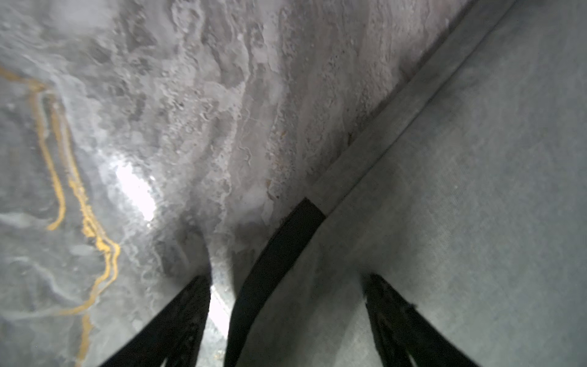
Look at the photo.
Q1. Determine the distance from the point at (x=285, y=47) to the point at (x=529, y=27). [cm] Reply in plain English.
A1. The distance is about 12.4 cm.

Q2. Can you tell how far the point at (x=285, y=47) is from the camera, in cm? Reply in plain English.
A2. It's about 9.2 cm away.

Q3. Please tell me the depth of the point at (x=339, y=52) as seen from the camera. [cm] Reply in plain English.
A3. Estimated at 9.9 cm.

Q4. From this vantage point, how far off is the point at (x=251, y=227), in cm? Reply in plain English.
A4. Depth: 10.1 cm.

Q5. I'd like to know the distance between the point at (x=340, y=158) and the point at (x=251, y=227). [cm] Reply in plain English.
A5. My estimate is 5.4 cm.

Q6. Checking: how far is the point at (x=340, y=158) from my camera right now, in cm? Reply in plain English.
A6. Close to 10.0 cm.

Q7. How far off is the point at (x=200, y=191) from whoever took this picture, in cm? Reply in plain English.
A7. It's roughly 9.1 cm from the lens.

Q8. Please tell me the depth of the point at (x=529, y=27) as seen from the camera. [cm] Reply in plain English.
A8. 10.3 cm, roughly.

